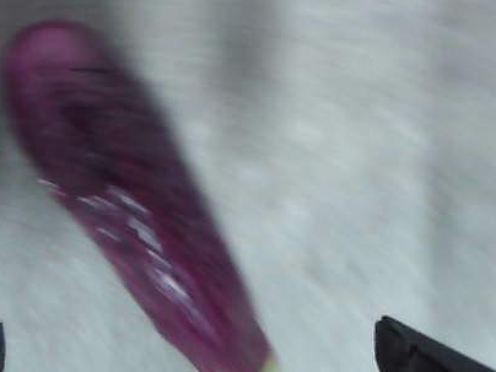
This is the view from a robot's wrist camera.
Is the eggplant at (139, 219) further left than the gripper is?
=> Yes
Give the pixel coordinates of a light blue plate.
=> I can't answer that: there isn't a light blue plate in the photo.
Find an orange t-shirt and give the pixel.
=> I'd need a view that shows the orange t-shirt, and this one doesn't.
